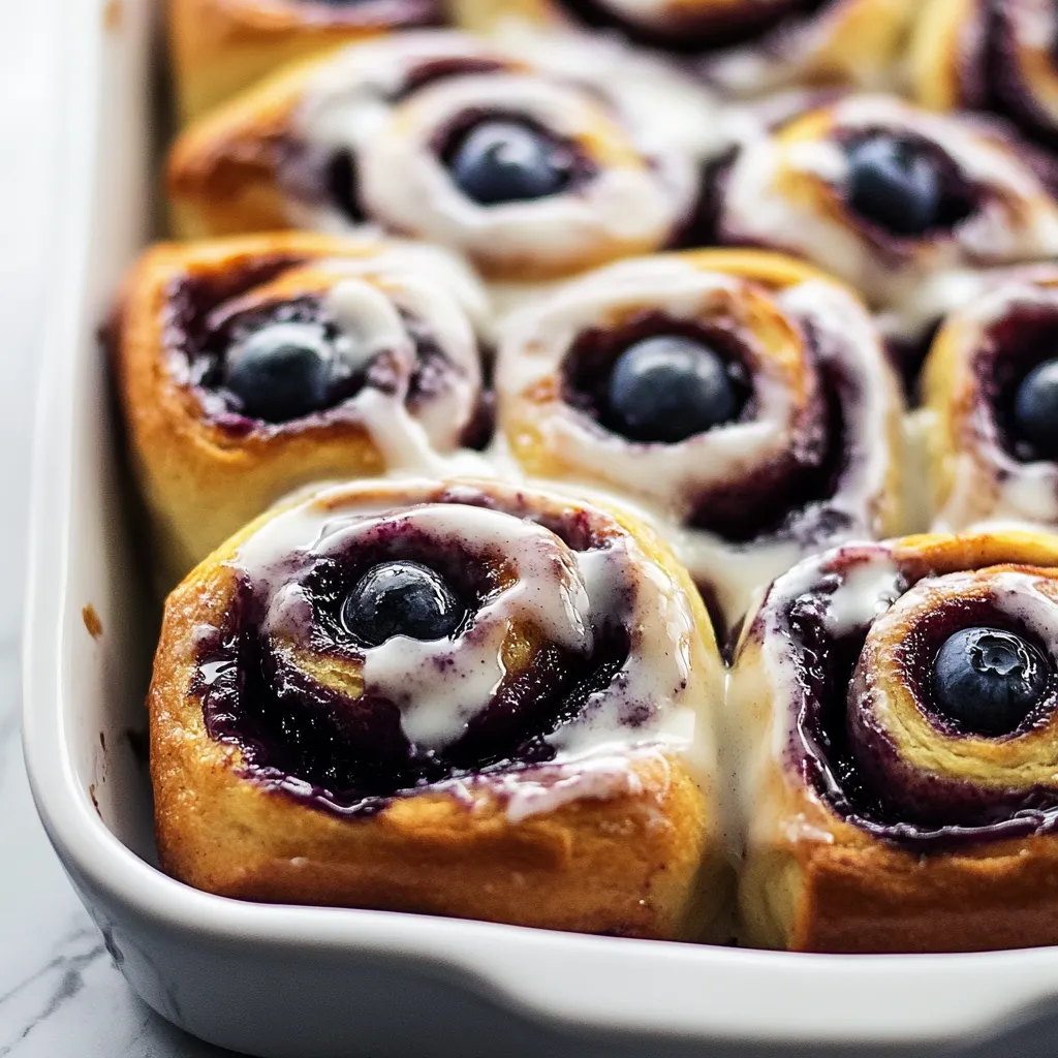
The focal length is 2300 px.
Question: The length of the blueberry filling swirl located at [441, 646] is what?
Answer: ~2.5 inches

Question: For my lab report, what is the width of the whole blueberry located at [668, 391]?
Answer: ~0.7 inches

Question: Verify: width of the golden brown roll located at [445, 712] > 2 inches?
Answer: yes

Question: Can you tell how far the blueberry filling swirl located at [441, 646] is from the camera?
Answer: ~11.6 inches

